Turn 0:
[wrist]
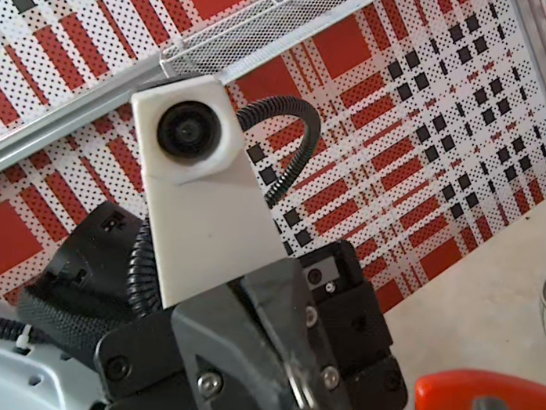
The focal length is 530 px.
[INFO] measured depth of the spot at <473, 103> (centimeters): 76.3
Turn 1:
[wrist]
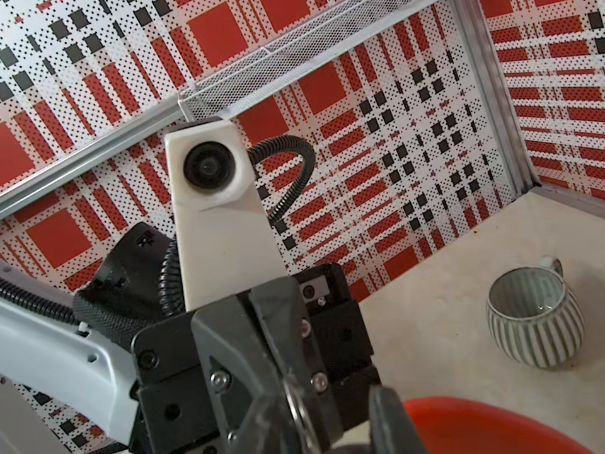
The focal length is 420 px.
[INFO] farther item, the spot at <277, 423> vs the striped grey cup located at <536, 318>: striped grey cup located at <536, 318>
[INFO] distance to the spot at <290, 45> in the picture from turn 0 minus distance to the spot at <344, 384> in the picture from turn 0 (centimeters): 43.0
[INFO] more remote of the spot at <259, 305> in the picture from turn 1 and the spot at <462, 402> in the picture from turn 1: spot at <259, 305> in the picture from turn 1
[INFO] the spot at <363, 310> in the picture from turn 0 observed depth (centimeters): 21.9
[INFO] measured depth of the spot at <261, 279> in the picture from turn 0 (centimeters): 19.4
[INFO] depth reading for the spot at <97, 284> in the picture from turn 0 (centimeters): 27.8
